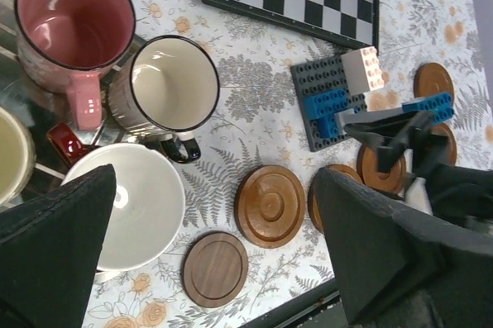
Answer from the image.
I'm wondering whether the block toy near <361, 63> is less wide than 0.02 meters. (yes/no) no
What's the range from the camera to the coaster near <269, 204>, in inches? 18.6 inches
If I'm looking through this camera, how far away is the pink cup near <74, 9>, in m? 0.343 meters
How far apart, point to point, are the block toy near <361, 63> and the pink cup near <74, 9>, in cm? 39.0 centimeters
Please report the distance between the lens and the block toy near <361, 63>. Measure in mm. 517 millimeters
